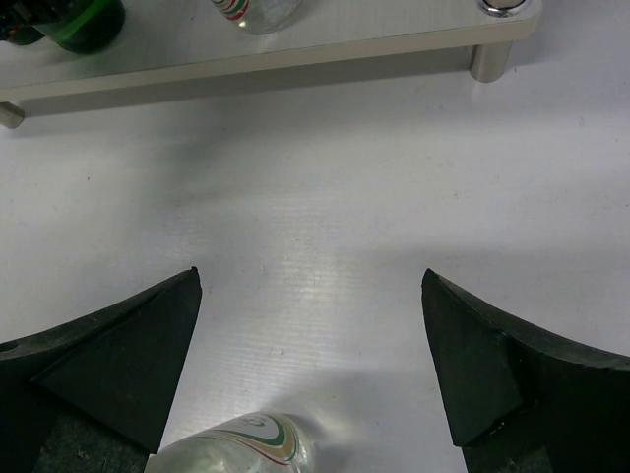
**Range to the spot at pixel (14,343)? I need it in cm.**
The depth is 8.0 centimeters.

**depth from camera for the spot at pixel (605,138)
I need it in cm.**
Roughly 25.4 centimeters from the viewpoint.

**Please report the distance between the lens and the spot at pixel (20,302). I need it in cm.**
Estimated at 33.4 centimeters.

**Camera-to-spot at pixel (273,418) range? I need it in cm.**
Depth: 23.2 centimeters.

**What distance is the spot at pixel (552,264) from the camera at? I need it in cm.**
Its depth is about 24.2 centimeters.

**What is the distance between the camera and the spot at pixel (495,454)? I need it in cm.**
8.5 centimeters or so.

